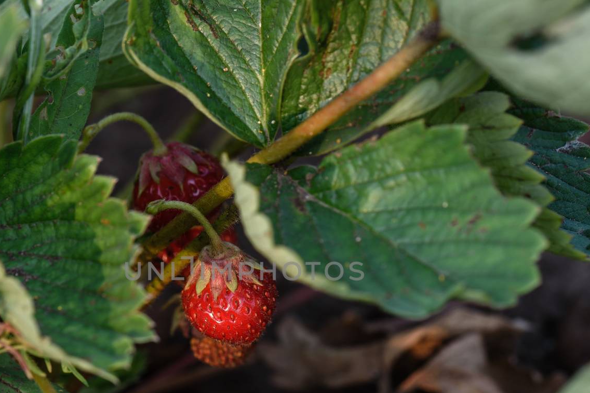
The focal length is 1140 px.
**Question:** Find the depth of the ripe strawberry at (228,296). Measure in cm. Round it.
**Answer:** 26

**Question:** Is the surface at (73,124) located more distant from the camera compared to the surface at (488,267)? True or false?
**Answer:** true

**Question:** Looking at this photo, what's the depth of the serrated green leaf at (396,222)? Measure in cm. Round it.
**Answer:** 23

**Question:** Compute the depth of the hairy stem at (305,131) in camera coordinates. Measure in cm. Round it.
**Answer:** 24

